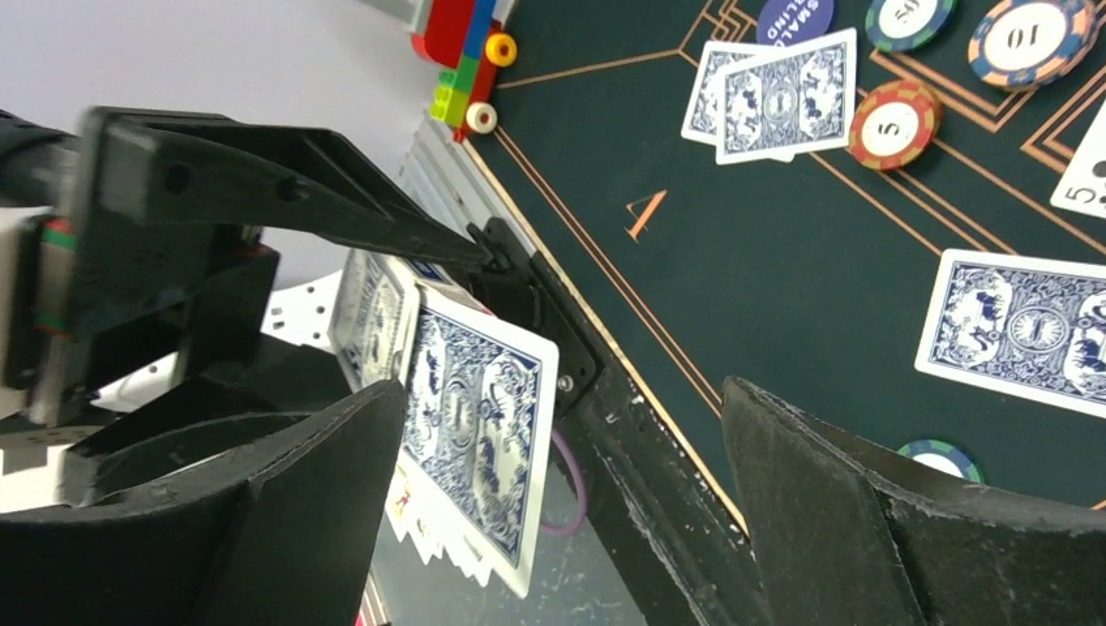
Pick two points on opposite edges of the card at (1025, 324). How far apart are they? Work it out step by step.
True span ≈ 6.2 cm
Endpoints: (1009, 393), (1041, 260)
Span in the image = sqrt((1041 - 1009)^2 + (393 - 260)^2) = 137 px
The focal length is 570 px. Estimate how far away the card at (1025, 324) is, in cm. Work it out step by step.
Depth = focal length * true span / span in the image = 570 * 6.2 / 137 = 25.8 cm
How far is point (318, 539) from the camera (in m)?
0.097
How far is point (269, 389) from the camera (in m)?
0.206
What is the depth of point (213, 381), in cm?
19.5
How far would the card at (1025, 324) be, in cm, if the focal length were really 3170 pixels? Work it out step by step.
Depth = focal length * true span / span in the image = 3170 * 6.2 / 137 = 143.5 cm
